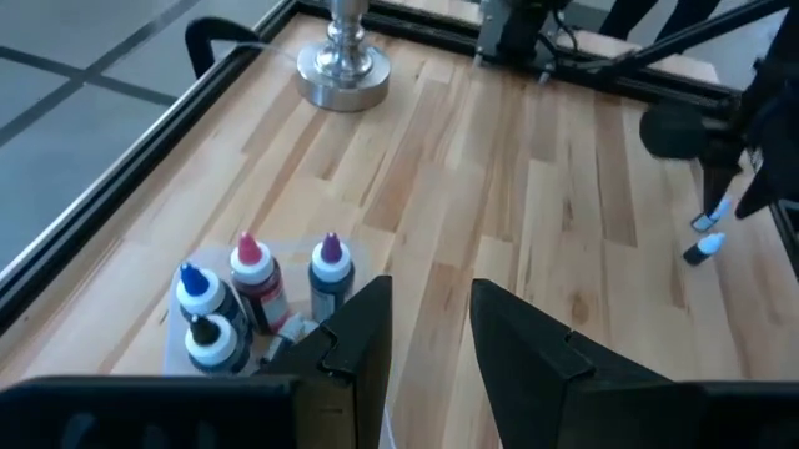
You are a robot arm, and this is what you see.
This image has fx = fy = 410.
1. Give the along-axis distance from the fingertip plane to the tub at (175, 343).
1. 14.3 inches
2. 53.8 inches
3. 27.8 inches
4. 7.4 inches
4.
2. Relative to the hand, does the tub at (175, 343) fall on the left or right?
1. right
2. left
2.
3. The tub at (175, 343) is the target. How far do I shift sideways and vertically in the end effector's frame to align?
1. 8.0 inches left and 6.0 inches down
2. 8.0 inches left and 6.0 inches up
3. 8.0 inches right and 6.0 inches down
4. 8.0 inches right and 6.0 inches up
1.
